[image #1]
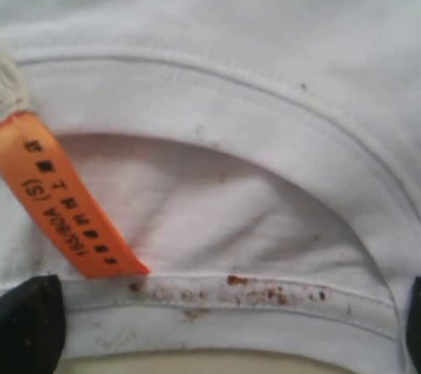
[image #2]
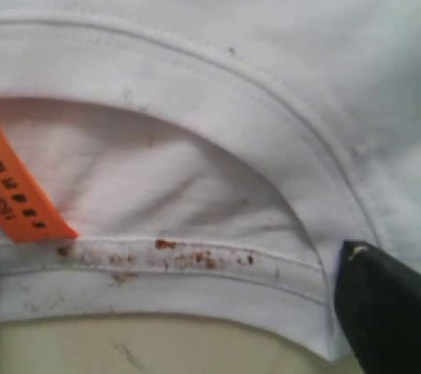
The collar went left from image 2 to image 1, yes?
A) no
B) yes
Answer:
A
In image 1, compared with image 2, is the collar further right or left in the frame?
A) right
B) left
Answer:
A
